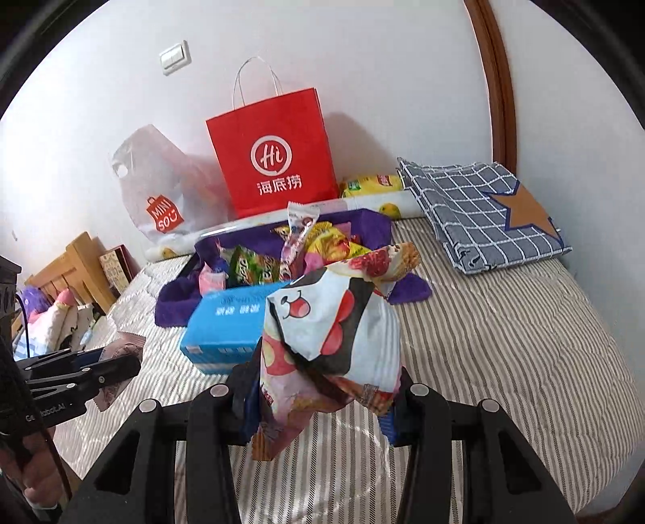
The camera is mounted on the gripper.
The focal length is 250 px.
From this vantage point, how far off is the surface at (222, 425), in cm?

6.5 cm

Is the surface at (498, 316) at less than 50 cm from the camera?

yes

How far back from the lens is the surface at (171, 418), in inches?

2.5 in

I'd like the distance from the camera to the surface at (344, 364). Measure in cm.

6.5 cm

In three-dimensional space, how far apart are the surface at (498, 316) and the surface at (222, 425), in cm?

29.2 cm

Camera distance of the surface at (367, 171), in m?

0.567 m

